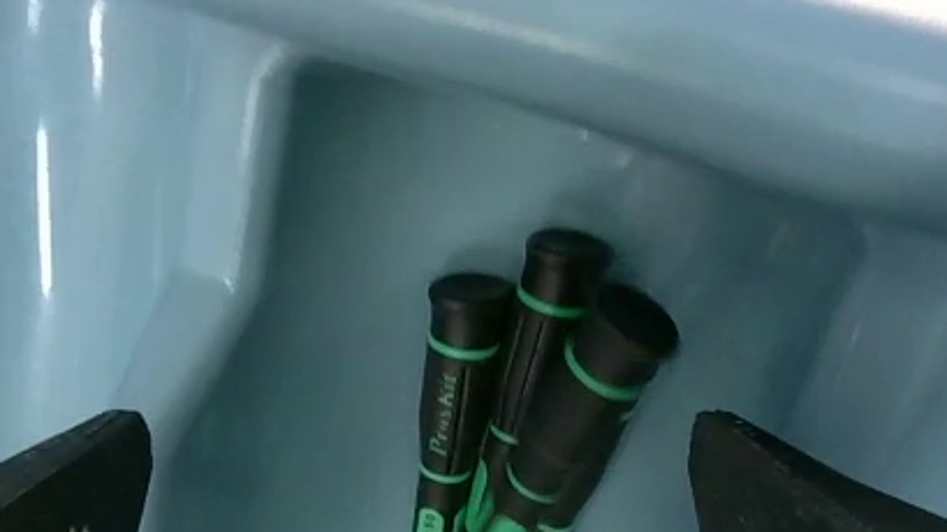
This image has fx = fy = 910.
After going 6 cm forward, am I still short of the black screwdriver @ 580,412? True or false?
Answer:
false
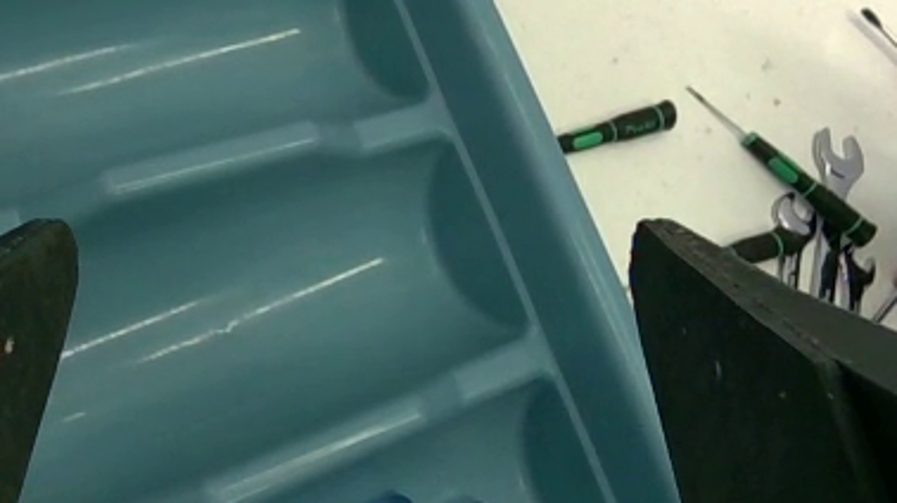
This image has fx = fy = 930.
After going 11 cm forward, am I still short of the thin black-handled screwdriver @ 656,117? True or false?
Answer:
true
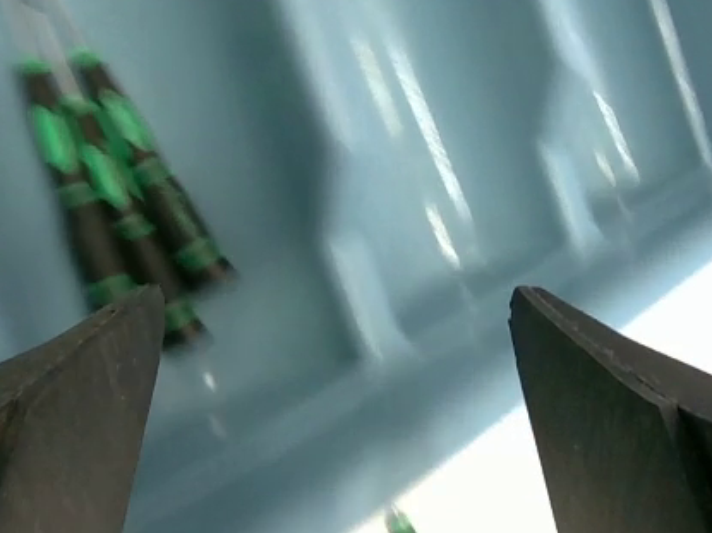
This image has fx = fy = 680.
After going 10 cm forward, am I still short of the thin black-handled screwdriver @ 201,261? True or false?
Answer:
false
